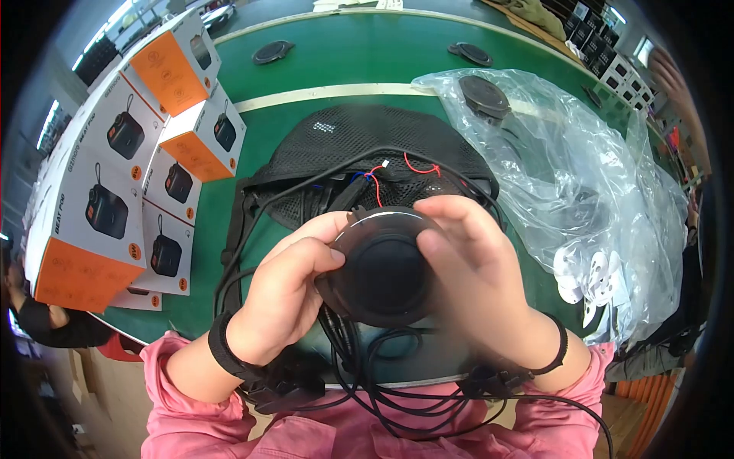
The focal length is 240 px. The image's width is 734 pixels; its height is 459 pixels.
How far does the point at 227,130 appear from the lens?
0.264 meters

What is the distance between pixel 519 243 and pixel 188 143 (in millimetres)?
424

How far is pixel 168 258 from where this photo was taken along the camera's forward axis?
21.4 cm

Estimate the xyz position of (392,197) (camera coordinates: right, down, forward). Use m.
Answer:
(0.032, -0.033, 0.214)

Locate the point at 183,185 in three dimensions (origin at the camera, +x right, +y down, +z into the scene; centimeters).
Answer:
(-23.6, -6.6, 24.9)

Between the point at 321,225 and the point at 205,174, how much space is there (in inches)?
9.10

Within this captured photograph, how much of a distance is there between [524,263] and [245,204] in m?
0.362

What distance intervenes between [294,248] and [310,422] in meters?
0.189

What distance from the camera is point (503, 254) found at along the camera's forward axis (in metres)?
0.128

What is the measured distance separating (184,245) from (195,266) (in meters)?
0.032

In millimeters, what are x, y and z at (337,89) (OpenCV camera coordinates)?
(-34, -236, 331)

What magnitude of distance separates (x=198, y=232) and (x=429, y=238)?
0.973ft

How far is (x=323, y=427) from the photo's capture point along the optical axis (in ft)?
0.583

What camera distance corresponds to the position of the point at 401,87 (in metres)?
0.330

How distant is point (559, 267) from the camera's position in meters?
0.233

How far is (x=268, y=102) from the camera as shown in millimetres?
333

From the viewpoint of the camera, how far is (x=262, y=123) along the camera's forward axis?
32.4cm

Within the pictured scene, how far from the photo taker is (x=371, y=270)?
0.157m
